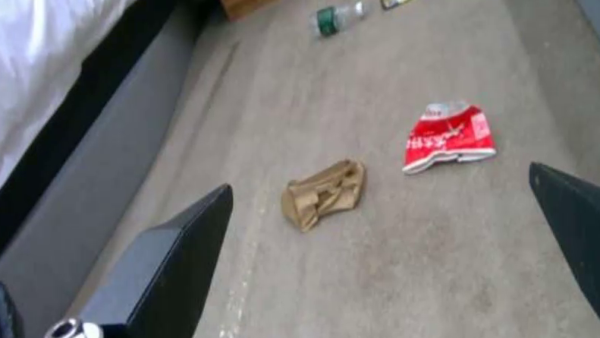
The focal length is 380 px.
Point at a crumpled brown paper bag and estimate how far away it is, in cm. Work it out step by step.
Pixel: (323, 194)
Endpoints: (283, 214), (366, 173)
Span in the image = sqrt((366 - 283)**2 + (214 - 173)**2) = 93 px
True span ~ 18.0 cm
Distance from the camera = focal length * true span / span in the image = 380 * 18.0 / 93 = 73.5 cm
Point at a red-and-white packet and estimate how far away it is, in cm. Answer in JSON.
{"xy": [447, 137], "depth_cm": 69.4}
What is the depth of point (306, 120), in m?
0.96
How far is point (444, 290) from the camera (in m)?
0.54
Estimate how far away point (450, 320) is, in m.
0.52
